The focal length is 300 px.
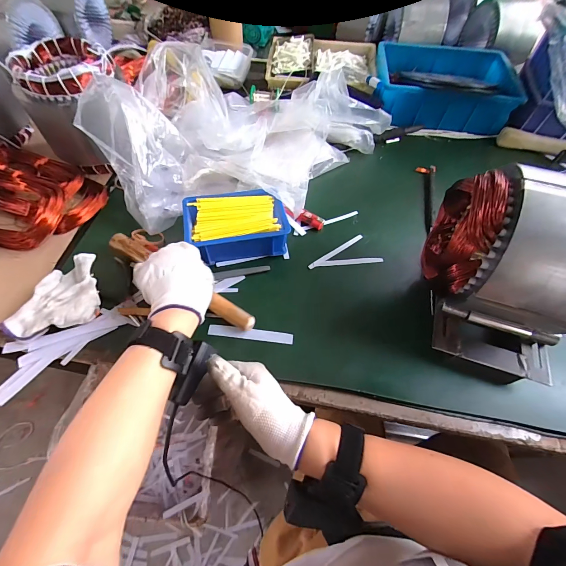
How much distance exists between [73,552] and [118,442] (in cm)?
6.1

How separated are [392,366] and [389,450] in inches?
5.87

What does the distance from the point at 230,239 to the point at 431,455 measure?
32.8cm

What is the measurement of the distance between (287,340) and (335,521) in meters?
0.189

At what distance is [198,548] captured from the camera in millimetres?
865

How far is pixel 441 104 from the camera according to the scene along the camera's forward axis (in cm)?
62.4

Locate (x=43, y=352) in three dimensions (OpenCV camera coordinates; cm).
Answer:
(-29.2, 8.5, 36.2)

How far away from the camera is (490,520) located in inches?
8.52

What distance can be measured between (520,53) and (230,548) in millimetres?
1542

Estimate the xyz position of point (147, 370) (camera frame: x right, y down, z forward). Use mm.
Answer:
(-118, 76, 259)

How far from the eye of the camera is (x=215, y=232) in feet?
1.361

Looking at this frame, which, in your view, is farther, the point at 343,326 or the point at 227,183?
the point at 227,183

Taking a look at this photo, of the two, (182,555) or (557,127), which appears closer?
(557,127)

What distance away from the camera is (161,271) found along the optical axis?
33.7 cm

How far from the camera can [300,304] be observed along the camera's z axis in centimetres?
42.5

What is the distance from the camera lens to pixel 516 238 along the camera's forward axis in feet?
1.223

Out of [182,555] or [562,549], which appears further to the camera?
[182,555]

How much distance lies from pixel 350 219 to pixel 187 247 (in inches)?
11.18

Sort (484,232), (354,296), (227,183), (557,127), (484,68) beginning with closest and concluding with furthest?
(484,232) < (354,296) < (227,183) < (557,127) < (484,68)

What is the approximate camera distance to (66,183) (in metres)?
0.494

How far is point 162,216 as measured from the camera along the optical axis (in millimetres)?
467

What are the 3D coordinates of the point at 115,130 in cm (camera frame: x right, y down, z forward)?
(-25.4, -23.2, 45.1)

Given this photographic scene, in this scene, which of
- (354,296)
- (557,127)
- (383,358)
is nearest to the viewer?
(383,358)
